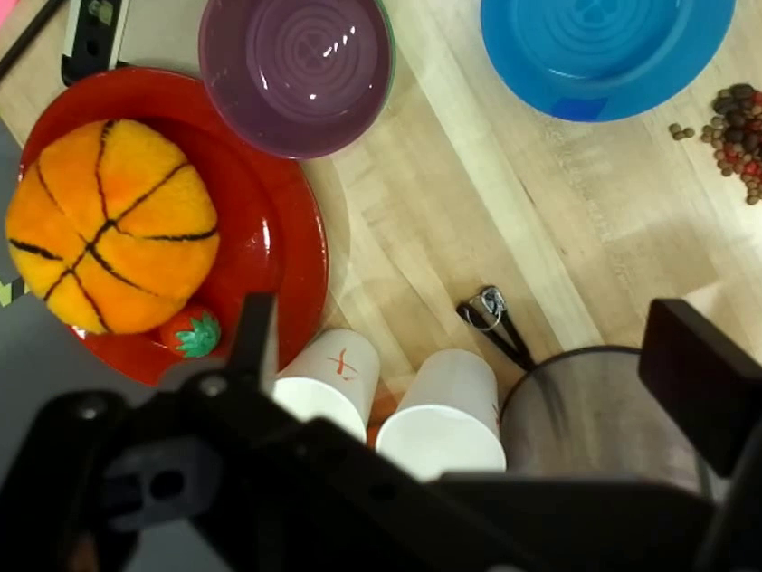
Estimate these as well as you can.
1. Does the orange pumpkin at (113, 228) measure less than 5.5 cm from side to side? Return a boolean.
false
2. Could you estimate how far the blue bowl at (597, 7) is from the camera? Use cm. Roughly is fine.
37 cm
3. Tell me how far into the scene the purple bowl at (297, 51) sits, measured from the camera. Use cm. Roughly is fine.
43 cm
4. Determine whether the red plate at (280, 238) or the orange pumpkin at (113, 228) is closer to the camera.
the orange pumpkin
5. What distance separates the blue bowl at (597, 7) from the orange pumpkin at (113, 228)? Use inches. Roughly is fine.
12 in
